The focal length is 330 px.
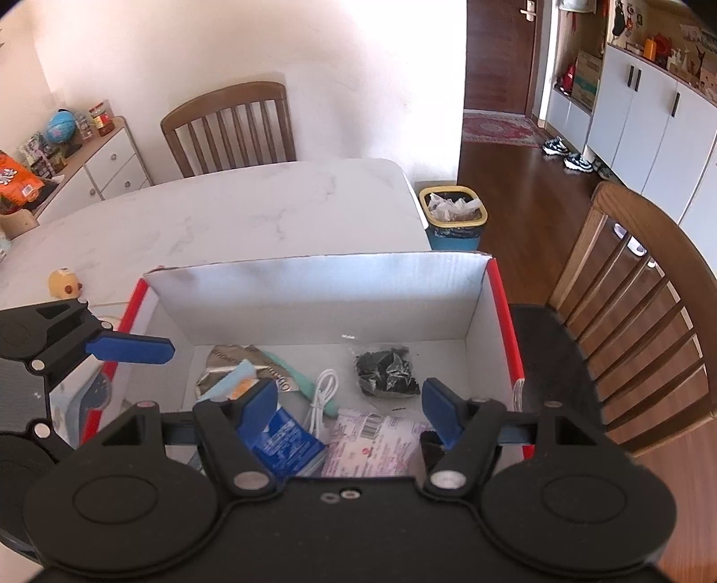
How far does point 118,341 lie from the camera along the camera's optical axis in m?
0.154

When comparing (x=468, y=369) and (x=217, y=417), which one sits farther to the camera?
(x=468, y=369)

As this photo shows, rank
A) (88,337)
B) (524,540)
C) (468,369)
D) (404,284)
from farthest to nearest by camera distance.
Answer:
(468,369) → (404,284) → (88,337) → (524,540)

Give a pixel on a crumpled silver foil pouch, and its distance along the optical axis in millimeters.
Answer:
(224, 359), 248 millimeters

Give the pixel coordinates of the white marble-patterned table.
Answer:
[224, 215]

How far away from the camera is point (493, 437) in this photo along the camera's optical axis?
0.244 ft

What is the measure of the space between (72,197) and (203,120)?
52.7 cm

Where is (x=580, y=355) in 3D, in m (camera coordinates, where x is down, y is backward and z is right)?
(0.107, -0.591, 0.495)

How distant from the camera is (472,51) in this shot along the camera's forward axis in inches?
76.13

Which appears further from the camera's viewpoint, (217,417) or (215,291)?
(215,291)

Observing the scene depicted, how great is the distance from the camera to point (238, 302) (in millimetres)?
264

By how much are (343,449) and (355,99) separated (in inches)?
44.24

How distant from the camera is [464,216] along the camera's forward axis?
1.152 m

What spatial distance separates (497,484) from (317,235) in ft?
1.253

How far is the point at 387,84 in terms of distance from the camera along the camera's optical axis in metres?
0.944

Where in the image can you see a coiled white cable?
(323,395)

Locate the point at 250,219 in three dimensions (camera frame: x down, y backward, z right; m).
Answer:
(-0.122, -0.444, -0.141)

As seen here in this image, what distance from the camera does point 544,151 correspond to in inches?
77.29

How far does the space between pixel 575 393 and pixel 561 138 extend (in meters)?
2.383

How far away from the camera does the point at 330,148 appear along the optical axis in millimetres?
1146

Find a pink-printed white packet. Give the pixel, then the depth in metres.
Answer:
[372,444], 0.208 metres
